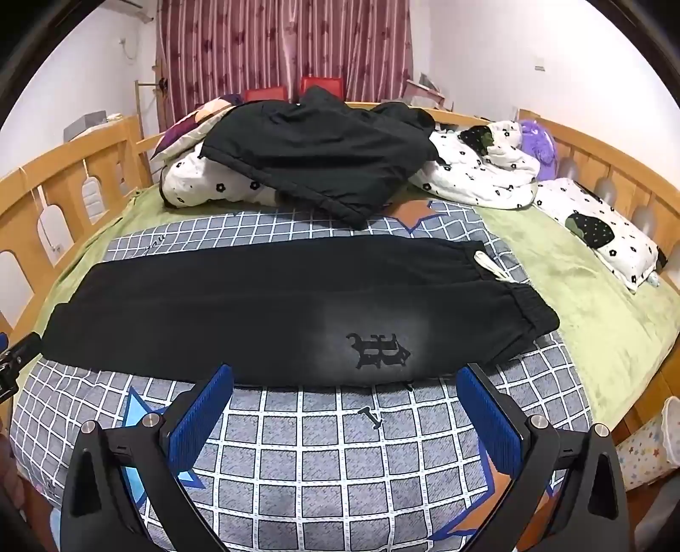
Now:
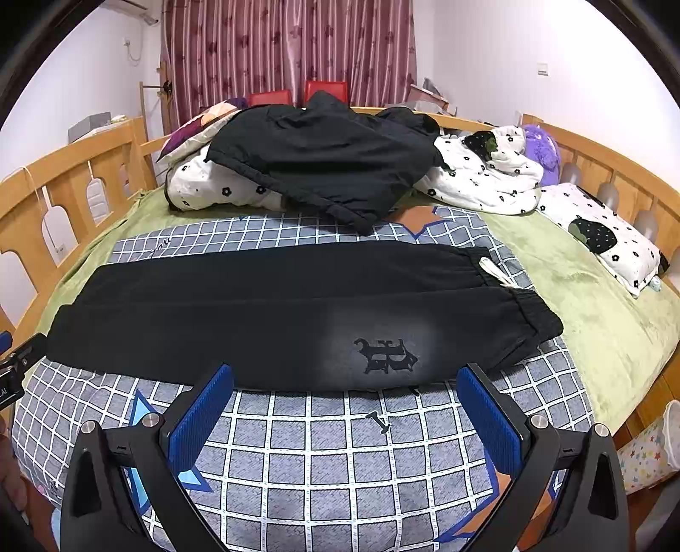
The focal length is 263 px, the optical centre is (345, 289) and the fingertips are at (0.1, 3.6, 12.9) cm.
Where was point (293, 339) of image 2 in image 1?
[285, 334]
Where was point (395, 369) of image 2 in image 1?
[387, 364]
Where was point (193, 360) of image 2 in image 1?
[187, 357]
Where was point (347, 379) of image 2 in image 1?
[340, 374]
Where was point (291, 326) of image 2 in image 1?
[283, 321]
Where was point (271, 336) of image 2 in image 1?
[263, 331]
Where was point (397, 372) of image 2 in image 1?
[389, 367]
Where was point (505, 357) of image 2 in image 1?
[501, 352]
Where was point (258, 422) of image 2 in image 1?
[250, 417]
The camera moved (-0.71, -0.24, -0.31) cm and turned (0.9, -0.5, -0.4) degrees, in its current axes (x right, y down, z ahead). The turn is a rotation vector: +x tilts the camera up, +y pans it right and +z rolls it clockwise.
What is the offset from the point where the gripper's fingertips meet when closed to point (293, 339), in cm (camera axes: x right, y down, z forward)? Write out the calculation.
Match in image 1: (285, 334)
Lens distortion: small
Without the rotation = (285, 334) rotated by (-0.9, 0.5, 0.4) degrees = (287, 338)
Disparity in x = 287 - 293 = -6 px, too small to triangulate
Depth by eye ~ 31.3 cm
Right of the camera ~ -6.4 cm
Down from the camera ~ 6.0 cm
Offset = (right, down, depth) - fingertips = (-6.4, 6.0, 31.3) - (0.1, 3.6, 12.9) = (-6.5, 2.4, 18.4) cm
If I closed now, would that point be between the fingertips? no
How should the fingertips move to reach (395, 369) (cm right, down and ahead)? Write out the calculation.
Match in image 1: (387, 364)
Lens distortion: small
Without the rotation = (387, 364) rotated by (-0.9, 0.5, 0.4) degrees = (389, 369)
Disparity in x = 389 - 395 = -6 px, too small to triangulate
Depth by eye ~ 28.1 cm
Right of the camera ~ 5.6 cm
Down from the camera ~ 9.0 cm
Offset = (right, down, depth) - fingertips = (5.6, 9.0, 28.1) - (0.1, 3.6, 12.9) = (5.5, 5.4, 15.2) cm
If I closed now, would that point be between the fingertips? no
